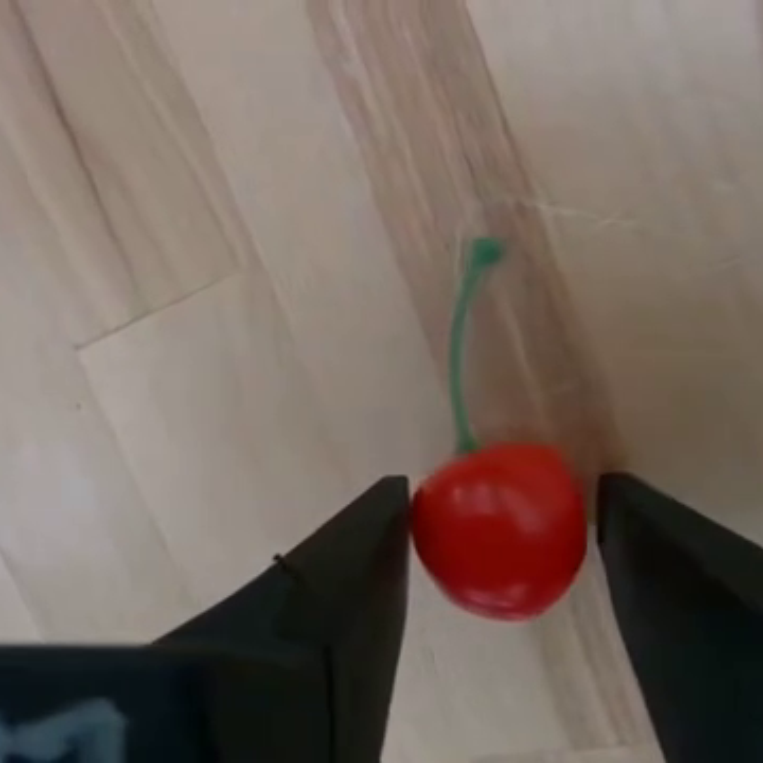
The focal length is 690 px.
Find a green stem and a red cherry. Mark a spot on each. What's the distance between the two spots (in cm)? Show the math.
Green stem: at (488, 251), depth ≈ 9.9 cm
Red cherry: at (499, 507), depth ≈ 9.4 cm
Gap across the image ≈ 3.6 cm
Depth gap = 9.9 - 9.4 = 0.5 cm
Distance = √(gap across the image² + depth gap²) = √(3.6² + 0.5²) = 3.6 cm
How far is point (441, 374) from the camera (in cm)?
10.6
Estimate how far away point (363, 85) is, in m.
0.10
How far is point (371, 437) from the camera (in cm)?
11.3
